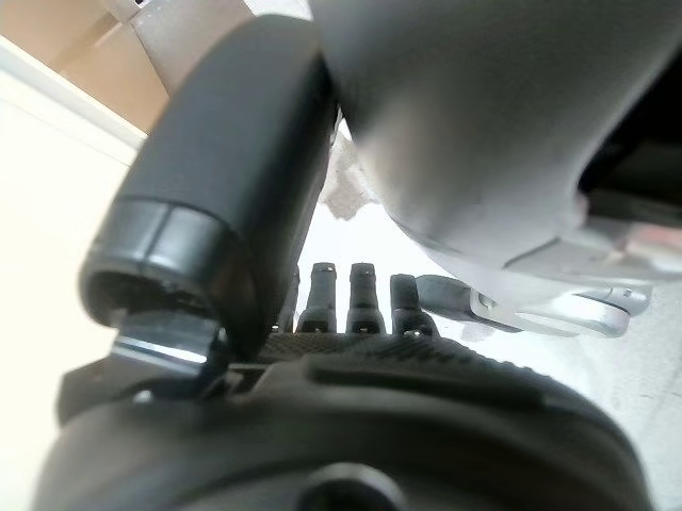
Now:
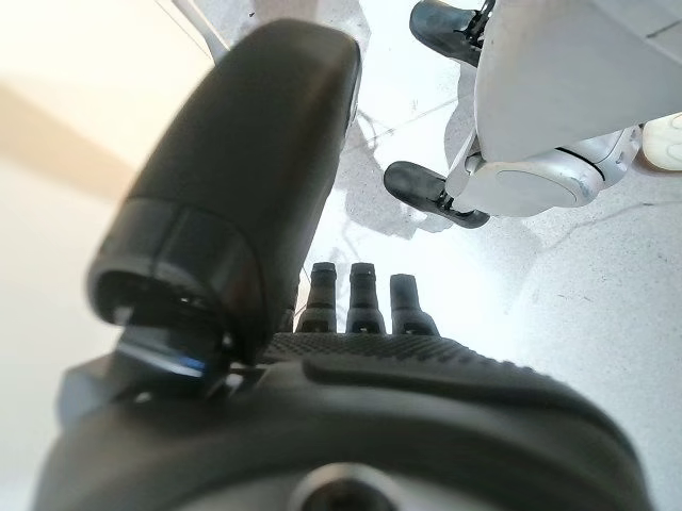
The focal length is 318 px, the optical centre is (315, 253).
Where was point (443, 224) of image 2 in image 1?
[482, 329]
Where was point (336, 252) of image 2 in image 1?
hidden
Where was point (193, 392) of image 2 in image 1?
on the gripper
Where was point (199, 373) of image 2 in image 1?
on the gripper
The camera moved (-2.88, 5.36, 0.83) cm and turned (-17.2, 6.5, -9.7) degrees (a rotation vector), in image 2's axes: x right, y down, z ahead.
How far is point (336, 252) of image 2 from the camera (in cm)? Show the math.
In image 1: hidden, so can't triangulate
Estimated depth ≈ 66.9 cm
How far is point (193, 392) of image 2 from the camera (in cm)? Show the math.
In image 1: it moves with the camera, so can't triangulate
Estimated depth ≈ 5.5 cm
